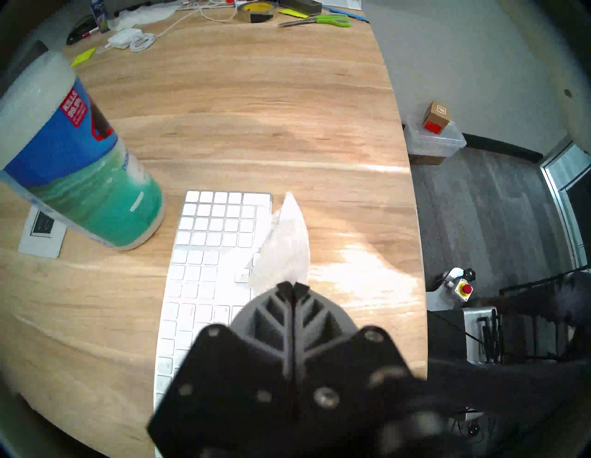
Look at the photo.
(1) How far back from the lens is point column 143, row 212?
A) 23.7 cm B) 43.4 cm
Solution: A
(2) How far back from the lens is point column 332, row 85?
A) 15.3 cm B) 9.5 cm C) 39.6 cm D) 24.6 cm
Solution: C
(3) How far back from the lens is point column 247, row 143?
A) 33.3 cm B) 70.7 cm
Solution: A
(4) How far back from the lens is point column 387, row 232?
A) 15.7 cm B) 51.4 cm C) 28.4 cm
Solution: C
